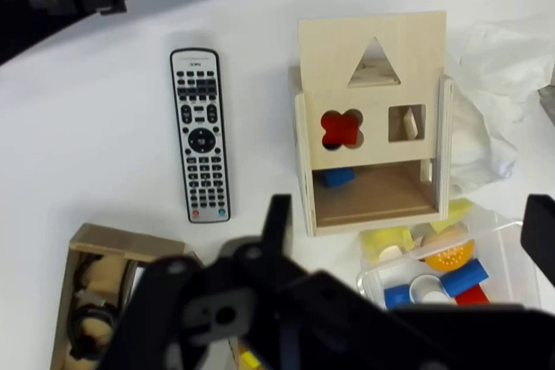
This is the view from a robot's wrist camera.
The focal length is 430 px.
If the photo were rotated 360 degrees, which side would the remote end up on, left or right?
left

Which way, left or right, is the correct direction to pan the camera to centre the remote?
left

Which of the blue block @ (458, 280) or the remote leaves more empty space between itself and the bottom of the image?
the remote

If y increases upward from the bottom of the image, is the y of the blue block @ (458, 280) minus the y of the remote negative or positive?
negative

